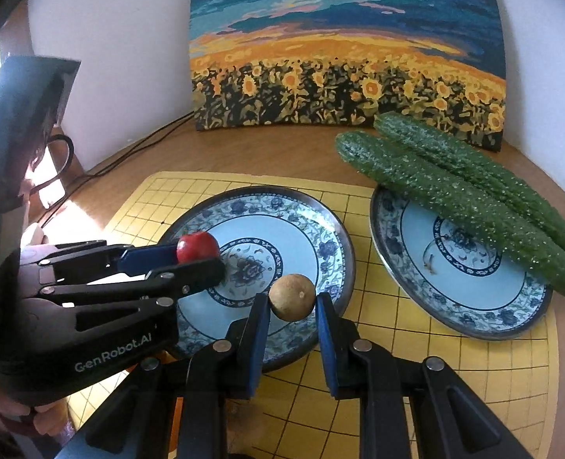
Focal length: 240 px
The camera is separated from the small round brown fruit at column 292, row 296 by 11 centimetres.
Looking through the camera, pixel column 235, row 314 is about 14 centimetres away.
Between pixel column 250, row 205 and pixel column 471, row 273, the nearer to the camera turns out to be pixel column 471, row 273.
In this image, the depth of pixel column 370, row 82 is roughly 26 centimetres.
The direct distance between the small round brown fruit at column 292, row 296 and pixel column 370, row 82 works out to 30 centimetres.
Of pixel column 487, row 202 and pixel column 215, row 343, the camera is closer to pixel column 215, row 343.
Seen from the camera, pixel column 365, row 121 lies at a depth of 29 centimetres.
